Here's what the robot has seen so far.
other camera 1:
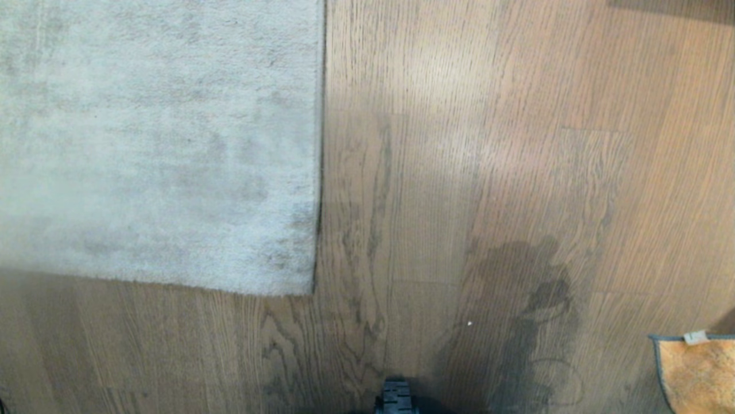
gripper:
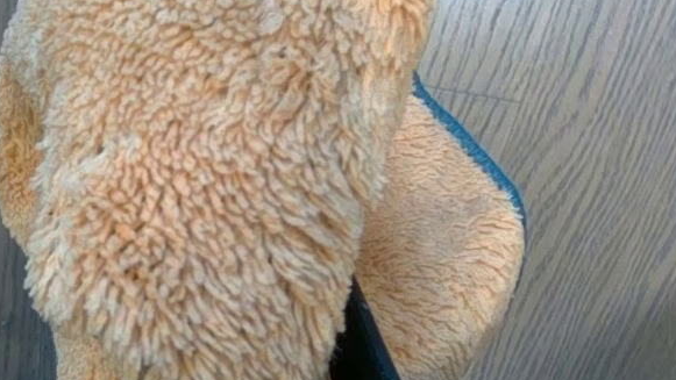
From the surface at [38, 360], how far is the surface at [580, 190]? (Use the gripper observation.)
34.4 cm.
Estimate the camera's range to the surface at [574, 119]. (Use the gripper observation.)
44.8 cm.
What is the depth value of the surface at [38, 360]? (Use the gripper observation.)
45.0 cm.
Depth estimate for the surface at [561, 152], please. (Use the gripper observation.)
45.5 cm.
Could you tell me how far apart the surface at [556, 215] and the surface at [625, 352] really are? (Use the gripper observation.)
11.1 cm.
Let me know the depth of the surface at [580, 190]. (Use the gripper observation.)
46.4 cm.
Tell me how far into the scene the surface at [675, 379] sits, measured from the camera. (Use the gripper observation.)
52.1 cm.
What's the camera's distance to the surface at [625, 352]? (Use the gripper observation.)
50.8 cm.
